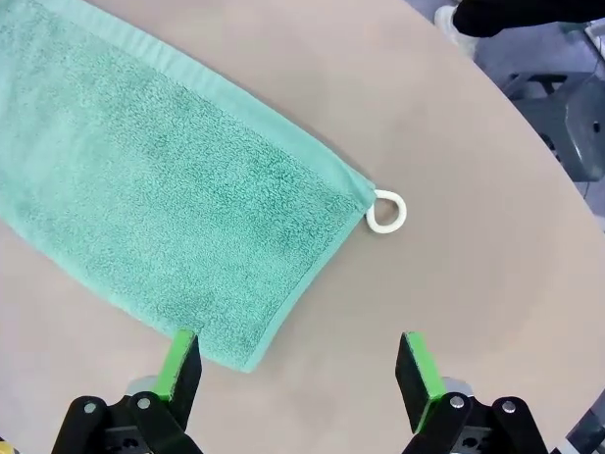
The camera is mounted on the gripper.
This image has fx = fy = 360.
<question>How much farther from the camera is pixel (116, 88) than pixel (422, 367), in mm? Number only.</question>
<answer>100</answer>
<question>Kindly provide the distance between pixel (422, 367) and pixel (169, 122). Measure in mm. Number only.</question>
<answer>200</answer>
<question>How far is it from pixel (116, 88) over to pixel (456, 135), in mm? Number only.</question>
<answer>237</answer>
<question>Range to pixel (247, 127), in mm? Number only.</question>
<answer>218</answer>
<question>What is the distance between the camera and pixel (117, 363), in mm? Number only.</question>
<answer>246</answer>
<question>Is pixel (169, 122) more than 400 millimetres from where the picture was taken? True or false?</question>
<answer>False</answer>
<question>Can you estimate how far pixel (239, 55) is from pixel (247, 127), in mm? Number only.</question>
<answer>49</answer>
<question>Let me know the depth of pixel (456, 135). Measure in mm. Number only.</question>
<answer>231</answer>
